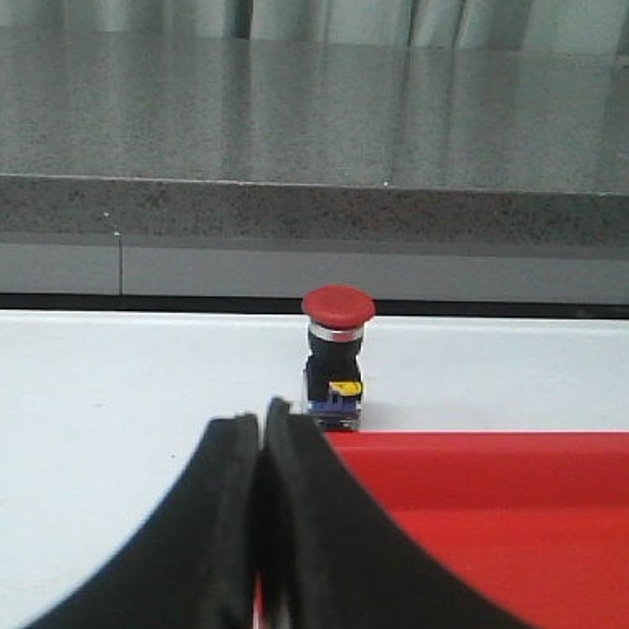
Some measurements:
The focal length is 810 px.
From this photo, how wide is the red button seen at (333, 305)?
3.7 centimeters
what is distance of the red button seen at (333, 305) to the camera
42.4 centimeters
